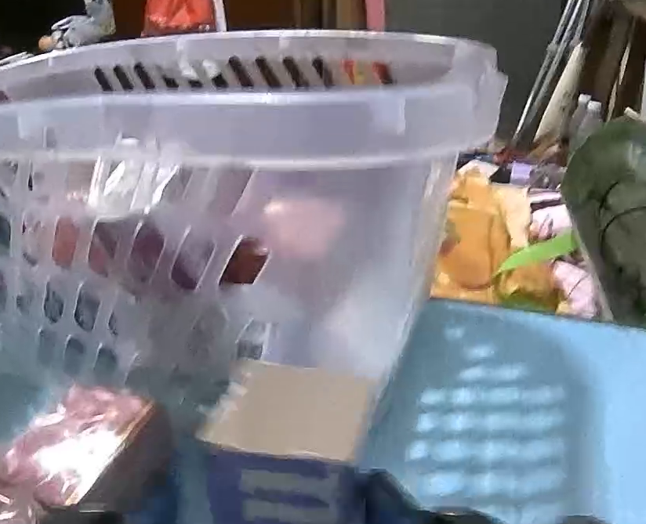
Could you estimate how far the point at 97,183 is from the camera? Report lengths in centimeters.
16.7cm

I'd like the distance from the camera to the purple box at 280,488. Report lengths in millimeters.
121mm

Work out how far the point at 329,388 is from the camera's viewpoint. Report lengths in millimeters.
137mm

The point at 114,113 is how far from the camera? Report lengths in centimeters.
14.0cm

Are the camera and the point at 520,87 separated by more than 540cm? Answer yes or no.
no

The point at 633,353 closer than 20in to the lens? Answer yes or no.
yes

